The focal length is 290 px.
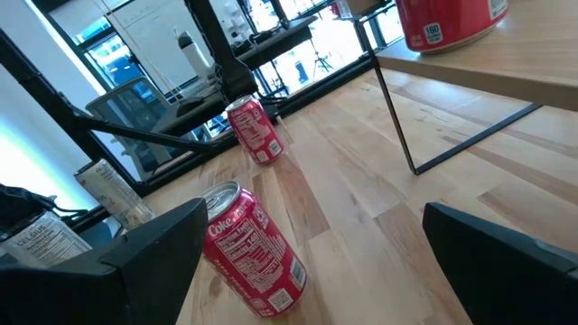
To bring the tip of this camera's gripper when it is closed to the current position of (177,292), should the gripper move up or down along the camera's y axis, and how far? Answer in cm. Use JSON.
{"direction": "down", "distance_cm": 1.9}

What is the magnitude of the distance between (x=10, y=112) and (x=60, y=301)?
11.969ft

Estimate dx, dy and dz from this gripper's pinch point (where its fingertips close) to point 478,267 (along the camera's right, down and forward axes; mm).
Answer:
(41, 11, -27)

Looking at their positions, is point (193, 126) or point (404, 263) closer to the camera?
point (404, 263)

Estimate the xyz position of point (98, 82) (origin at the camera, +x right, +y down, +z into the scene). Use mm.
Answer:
(-2202, -909, 3274)

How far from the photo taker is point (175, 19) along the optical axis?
305.5 centimetres

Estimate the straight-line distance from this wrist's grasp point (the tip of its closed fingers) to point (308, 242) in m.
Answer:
0.239

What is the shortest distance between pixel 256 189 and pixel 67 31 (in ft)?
12.239

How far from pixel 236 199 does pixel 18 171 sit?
3.251 meters

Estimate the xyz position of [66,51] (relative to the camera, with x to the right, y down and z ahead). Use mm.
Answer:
(-2373, -1167, 3021)

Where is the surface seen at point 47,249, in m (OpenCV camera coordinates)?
(-0.302, 0.105, 0.355)

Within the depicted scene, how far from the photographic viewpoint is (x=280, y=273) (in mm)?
257

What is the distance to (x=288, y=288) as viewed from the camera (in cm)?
26.3

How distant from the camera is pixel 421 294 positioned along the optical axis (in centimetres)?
23.1

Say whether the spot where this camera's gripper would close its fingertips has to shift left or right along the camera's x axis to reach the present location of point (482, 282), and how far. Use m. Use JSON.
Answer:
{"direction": "right", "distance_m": 0.041}

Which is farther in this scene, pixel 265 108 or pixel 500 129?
pixel 265 108

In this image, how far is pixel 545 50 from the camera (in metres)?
0.147

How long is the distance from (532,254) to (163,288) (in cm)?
9.1

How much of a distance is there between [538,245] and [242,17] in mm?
3306

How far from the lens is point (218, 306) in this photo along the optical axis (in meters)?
0.321

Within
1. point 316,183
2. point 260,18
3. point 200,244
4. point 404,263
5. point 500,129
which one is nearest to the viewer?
point 200,244

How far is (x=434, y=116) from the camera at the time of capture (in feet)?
1.398

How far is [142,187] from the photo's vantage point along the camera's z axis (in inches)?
30.29

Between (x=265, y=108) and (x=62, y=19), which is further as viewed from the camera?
(x=62, y=19)

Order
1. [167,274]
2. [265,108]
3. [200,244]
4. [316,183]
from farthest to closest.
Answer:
[265,108] → [316,183] → [200,244] → [167,274]

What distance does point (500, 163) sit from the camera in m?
0.299

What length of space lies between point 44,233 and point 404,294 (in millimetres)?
410
